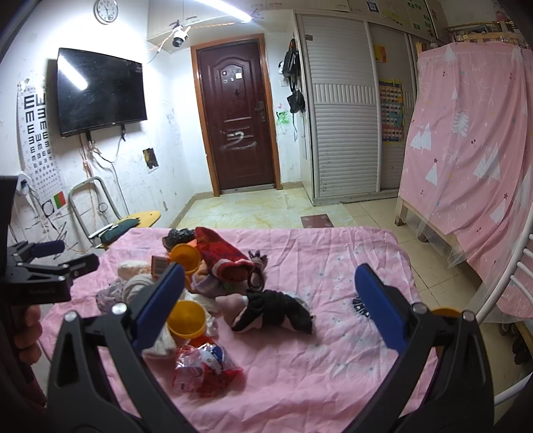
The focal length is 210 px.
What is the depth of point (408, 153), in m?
1.33
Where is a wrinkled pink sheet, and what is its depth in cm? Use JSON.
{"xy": [309, 384], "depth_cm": 13.2}
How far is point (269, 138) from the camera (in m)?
2.46
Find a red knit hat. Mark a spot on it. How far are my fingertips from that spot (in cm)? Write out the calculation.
Where the fingertips would meet: at (271, 266), depth: about 12.9 cm
Red knit hat: at (226, 262), depth: about 22.3 cm
Forward = object depth - fingertip depth = 22.3 - 12.9 = 9.4 cm
Right of the fingertips: about -5.0 cm
Down from the fingertips: about 2.2 cm
Total distance = sqrt(forward^2 + right^2 + down^2) = sqrt(9.4^2 + (-5.0)^2 + 2.2^2) = 10.9 cm
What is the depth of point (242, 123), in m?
2.40
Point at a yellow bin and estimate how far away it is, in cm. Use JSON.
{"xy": [186, 322], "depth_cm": 17.6}
